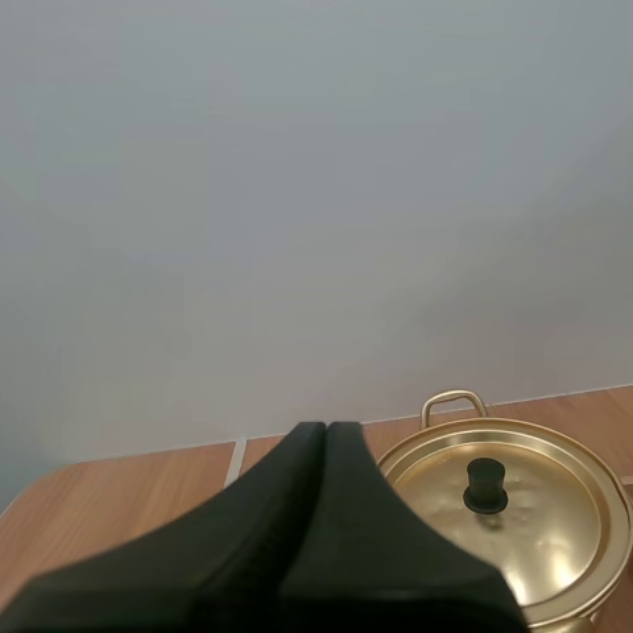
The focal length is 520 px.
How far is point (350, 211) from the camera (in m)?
0.435
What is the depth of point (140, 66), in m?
0.376
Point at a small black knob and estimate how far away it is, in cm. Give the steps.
Position in the image: (484, 497)
Edges: (485, 458), (485, 513)
Span in pixels = 513 - 458 = 55 px
Real span ≈ 3.3 cm
Distance = focal length * real span / span in pixels = 520 * 3.3 / 55 = 31.2 cm
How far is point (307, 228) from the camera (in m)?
0.439
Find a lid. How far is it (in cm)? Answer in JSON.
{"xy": [516, 493], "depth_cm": 32.0}
